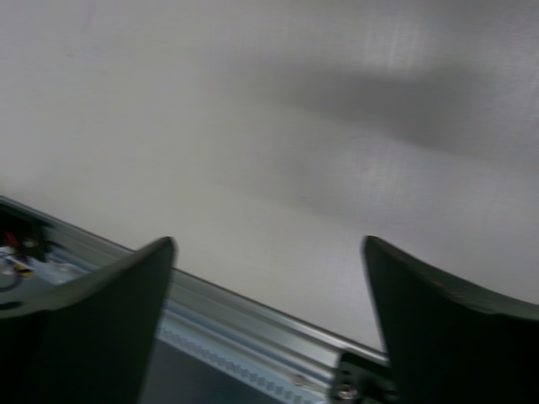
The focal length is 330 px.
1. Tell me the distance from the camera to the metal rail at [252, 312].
approximately 32.5 cm
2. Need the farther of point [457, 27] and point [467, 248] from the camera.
point [467, 248]
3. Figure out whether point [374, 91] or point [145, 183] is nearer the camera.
point [374, 91]
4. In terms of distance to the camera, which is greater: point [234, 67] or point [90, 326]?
point [234, 67]
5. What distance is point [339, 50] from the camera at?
approximately 19.4 cm
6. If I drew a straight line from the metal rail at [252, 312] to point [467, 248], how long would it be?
approximately 20.0 cm
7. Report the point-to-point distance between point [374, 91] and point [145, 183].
approximately 22.2 cm
